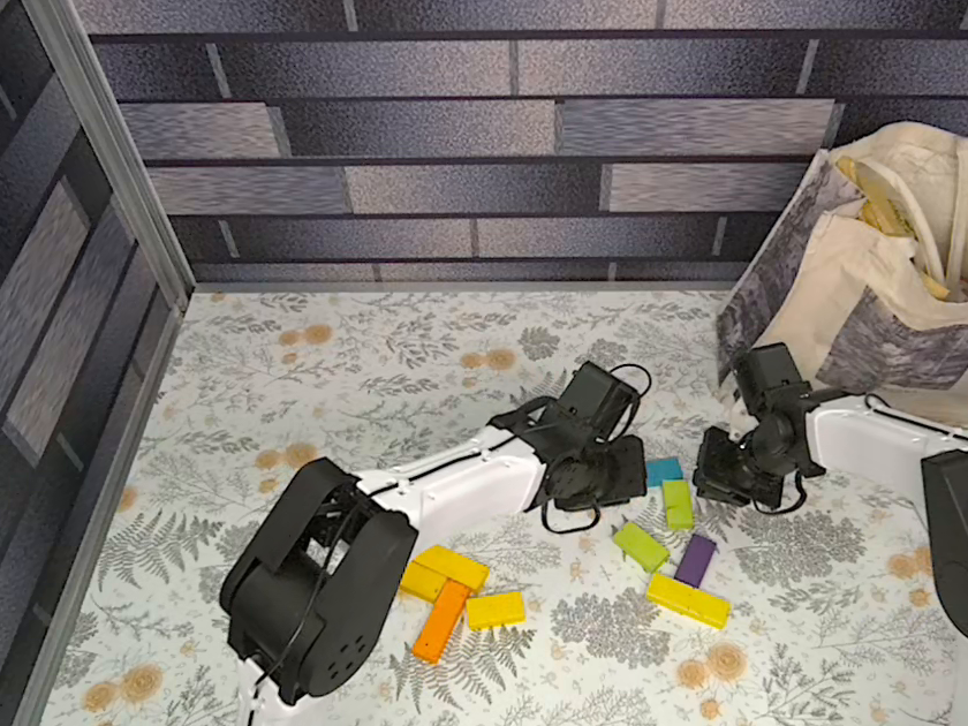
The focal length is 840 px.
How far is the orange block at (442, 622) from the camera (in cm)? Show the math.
Physical size ≈ 9.0 cm
Edges: (422, 660), (461, 583)
Size in the image = √((461 - 422)² + (660 - 583)²) = 86 px
Depth = focal length · physical size / size in the image = 840 · 9.0 / 86 = 87.9 cm
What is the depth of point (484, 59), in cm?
100.5
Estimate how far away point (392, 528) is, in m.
0.53
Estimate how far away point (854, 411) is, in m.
0.71
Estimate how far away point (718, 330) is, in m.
1.18
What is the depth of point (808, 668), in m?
0.89
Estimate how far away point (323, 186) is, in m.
1.14
